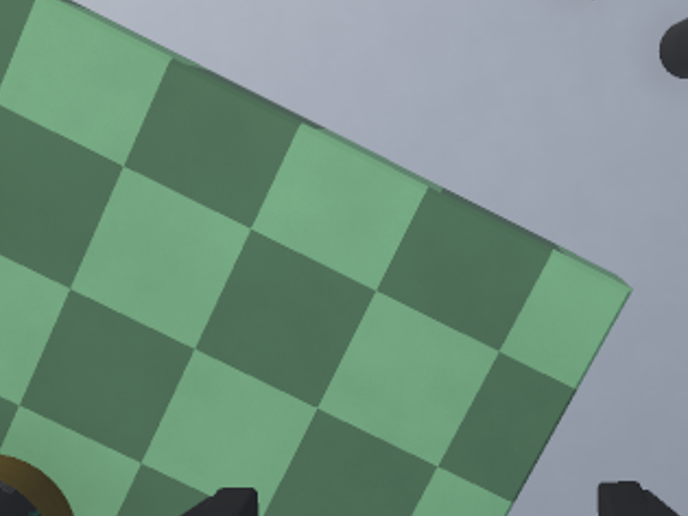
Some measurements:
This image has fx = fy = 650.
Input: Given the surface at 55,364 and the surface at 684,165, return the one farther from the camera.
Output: Of the surface at 55,364 and the surface at 684,165, the one with the larger depth is the surface at 684,165.
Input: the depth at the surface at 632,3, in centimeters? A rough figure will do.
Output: The surface at 632,3 is at a depth of 91 centimetres.
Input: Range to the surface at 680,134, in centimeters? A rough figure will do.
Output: The distance from the camera to the surface at 680,134 is 94 centimetres.
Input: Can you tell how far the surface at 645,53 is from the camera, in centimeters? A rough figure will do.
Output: The surface at 645,53 appears at a camera distance of 92 centimetres.
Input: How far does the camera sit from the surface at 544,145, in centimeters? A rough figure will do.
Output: From where the picture was taken, the surface at 544,145 is about 98 centimetres away.
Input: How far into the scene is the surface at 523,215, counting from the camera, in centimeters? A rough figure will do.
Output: The camera sees the surface at 523,215 at a depth of 100 centimetres.
